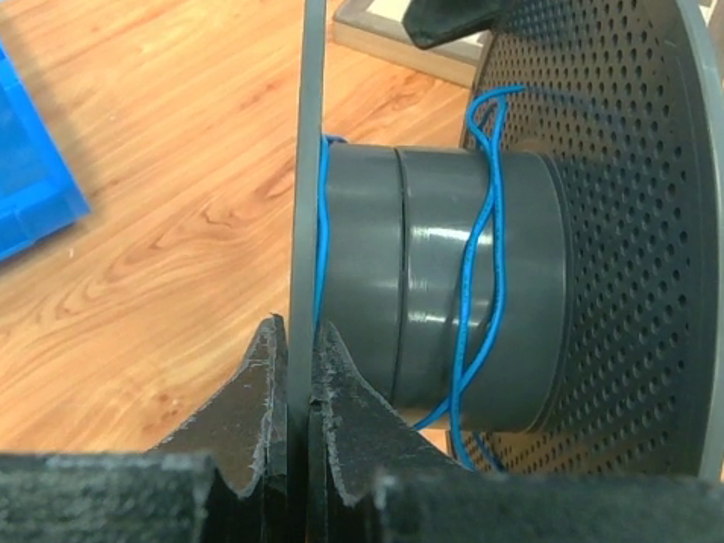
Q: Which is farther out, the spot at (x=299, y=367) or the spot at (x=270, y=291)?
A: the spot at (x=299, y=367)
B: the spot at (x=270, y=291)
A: B: the spot at (x=270, y=291)
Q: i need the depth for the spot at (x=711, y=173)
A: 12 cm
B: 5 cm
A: A: 12 cm
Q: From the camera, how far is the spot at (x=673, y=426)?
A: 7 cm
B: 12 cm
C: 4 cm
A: B: 12 cm
